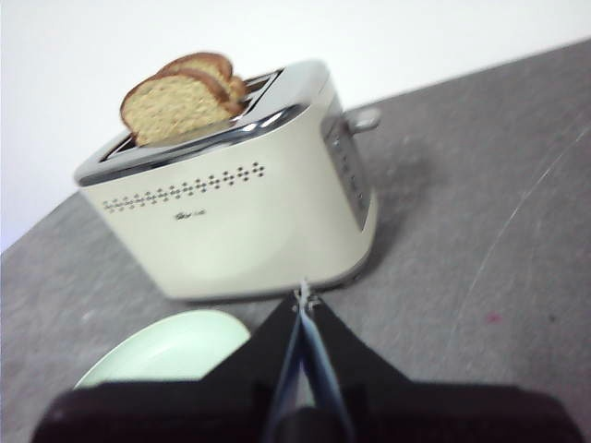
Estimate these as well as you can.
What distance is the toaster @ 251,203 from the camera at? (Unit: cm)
33.8 centimeters
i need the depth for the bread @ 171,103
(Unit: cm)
34.7 centimeters
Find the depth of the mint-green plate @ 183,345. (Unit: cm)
40.7 centimeters
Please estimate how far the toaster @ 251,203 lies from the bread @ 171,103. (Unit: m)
0.107 meters
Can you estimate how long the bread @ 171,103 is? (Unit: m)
0.091 meters
